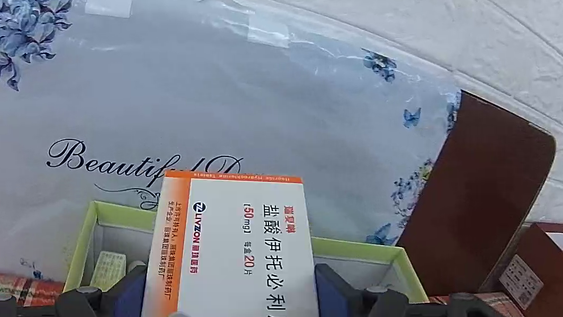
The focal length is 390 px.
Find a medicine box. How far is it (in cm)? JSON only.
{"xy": [237, 241], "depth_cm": 14.7}
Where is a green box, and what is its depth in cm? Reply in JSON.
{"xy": [359, 249], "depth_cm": 33.3}
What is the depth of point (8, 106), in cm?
24.3
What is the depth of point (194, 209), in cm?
15.8
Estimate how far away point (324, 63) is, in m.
0.267
